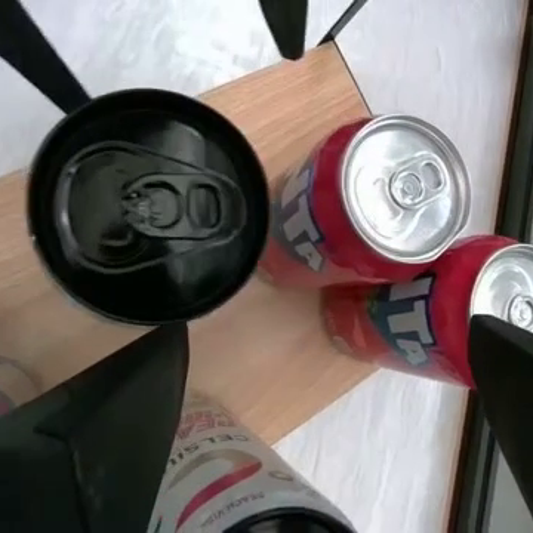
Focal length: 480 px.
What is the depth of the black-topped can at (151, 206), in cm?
10.8
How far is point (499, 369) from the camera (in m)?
0.096
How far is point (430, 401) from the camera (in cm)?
35.5
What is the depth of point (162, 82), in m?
0.311
